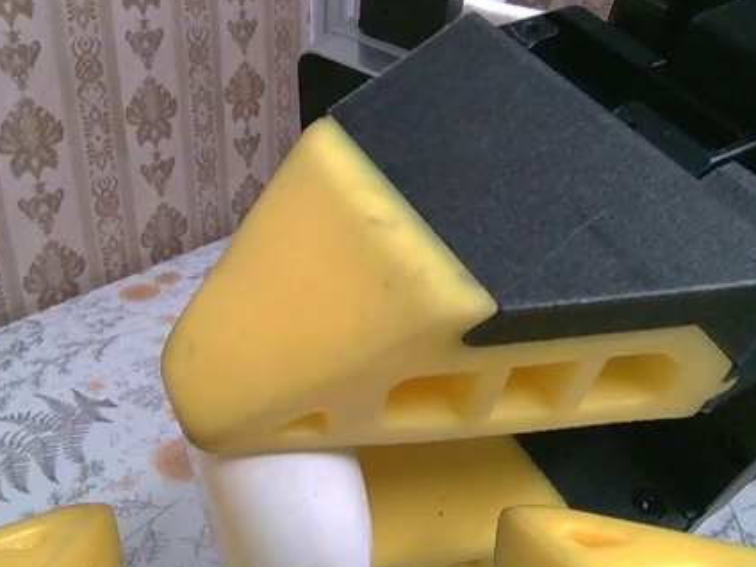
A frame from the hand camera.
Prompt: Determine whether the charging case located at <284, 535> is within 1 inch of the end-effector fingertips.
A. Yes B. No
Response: A.

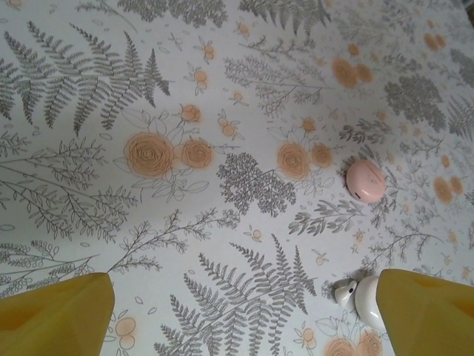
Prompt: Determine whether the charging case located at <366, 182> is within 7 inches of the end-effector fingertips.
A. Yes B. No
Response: B.

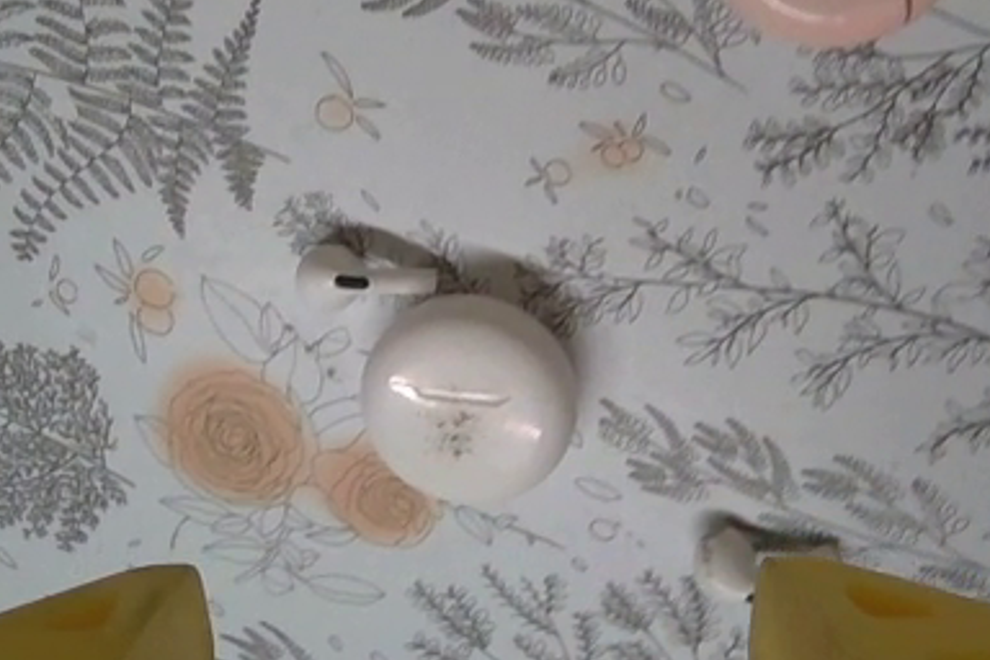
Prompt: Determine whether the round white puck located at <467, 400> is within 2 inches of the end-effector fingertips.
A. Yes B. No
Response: B.

